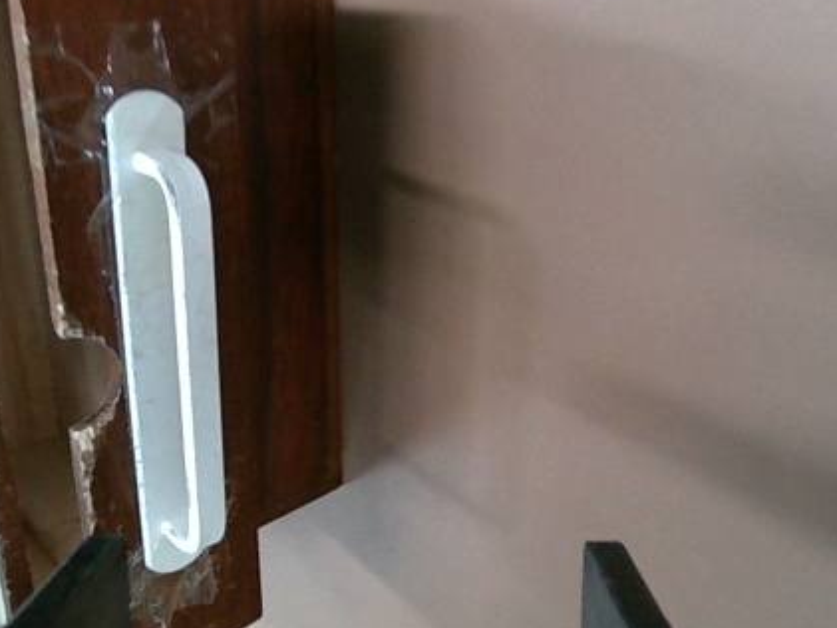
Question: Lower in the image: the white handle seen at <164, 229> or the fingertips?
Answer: the fingertips

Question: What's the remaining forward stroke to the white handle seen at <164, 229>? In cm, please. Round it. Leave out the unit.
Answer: 14

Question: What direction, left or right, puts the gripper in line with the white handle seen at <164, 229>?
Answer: left

